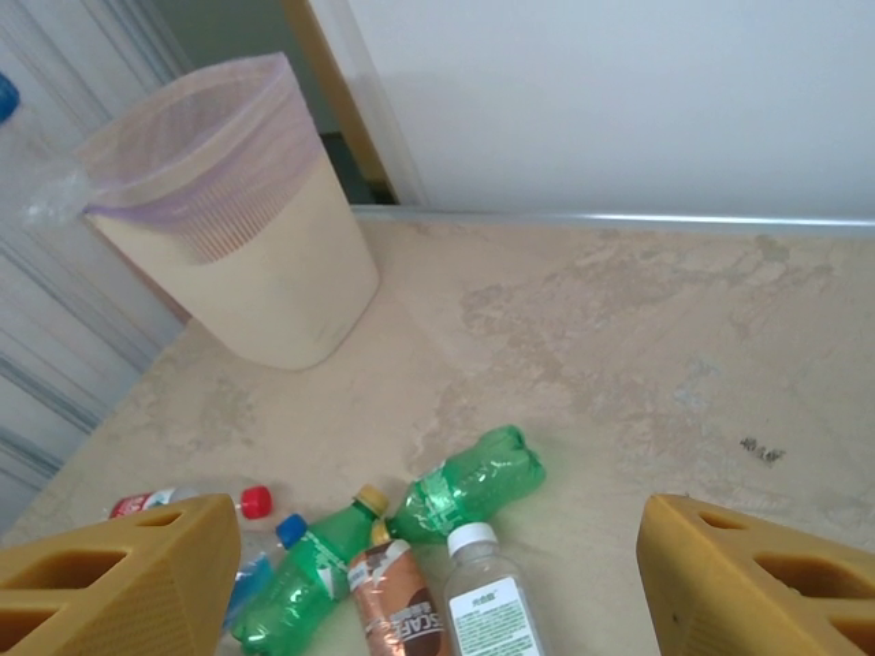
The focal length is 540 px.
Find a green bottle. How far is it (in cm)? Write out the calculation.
Position in the image: (499, 470)
Endpoints: (394, 535), (529, 449)
Size in the image = sqrt((529 - 394)^2 + (535 - 449)^2) = 160 px
Real size: about 14.1 cm
Distance = focal length * real size / size in the image = 540 * 14.1 / 160 = 47.6 cm
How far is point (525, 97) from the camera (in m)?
0.706
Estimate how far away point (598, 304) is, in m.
0.603
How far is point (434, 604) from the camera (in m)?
0.410
